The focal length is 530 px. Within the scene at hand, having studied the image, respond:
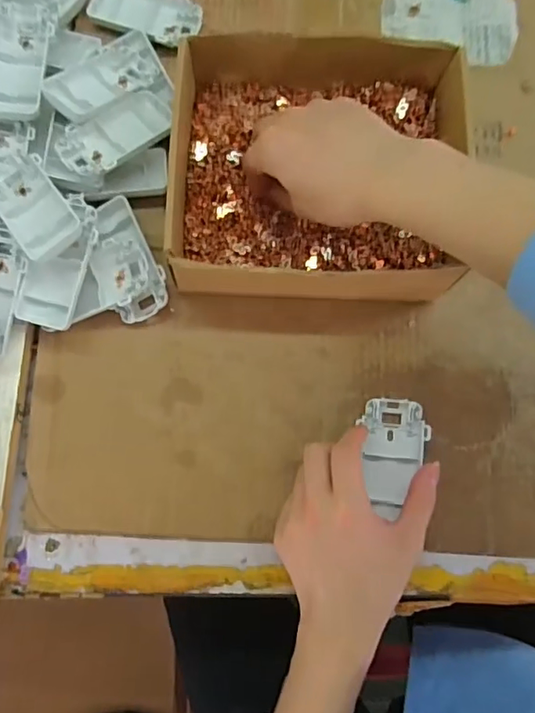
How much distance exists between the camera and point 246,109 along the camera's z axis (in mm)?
445

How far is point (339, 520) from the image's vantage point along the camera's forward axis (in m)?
0.344

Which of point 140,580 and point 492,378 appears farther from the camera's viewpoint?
point 492,378

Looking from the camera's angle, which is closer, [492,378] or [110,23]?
[492,378]

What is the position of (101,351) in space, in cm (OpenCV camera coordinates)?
(-13.3, -0.3, 41.8)

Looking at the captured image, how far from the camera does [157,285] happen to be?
1.346 ft

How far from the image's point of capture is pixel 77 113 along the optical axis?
0.405 m

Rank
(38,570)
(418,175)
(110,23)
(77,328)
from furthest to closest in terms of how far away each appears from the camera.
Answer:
(110,23), (77,328), (38,570), (418,175)

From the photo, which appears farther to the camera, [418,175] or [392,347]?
[392,347]

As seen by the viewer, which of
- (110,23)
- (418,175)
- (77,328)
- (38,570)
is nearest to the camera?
(418,175)

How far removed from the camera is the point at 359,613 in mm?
340

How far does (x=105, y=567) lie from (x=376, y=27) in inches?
19.88

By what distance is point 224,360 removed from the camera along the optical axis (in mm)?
423

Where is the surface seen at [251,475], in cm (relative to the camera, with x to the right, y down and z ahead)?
(-1.4, 9.3, 40.4)

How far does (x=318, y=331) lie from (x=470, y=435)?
14.1 cm

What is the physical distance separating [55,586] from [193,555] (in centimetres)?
10.7

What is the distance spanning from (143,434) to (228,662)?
343mm

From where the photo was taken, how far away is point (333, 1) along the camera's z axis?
1.634 ft

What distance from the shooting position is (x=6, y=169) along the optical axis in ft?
1.350

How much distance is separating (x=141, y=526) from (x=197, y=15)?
0.429 meters

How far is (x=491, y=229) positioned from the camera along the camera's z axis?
303 millimetres

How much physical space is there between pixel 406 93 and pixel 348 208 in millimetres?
154

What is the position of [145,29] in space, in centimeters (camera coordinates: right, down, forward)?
(-10.8, -28.0, 47.9)
